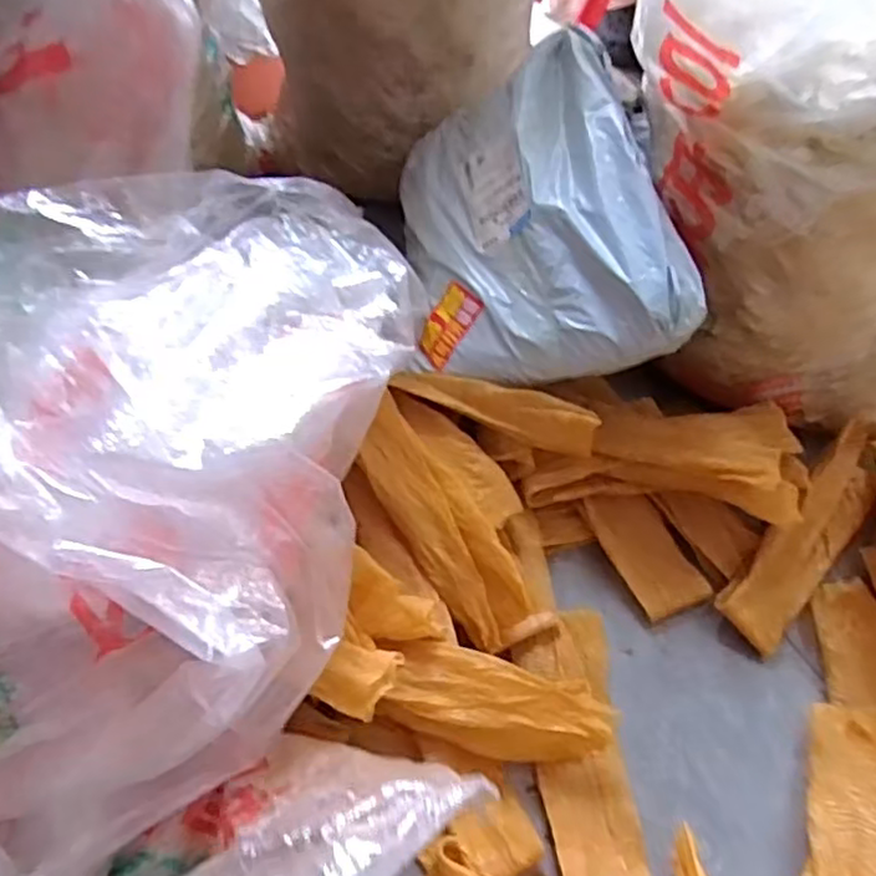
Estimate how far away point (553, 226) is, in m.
0.761
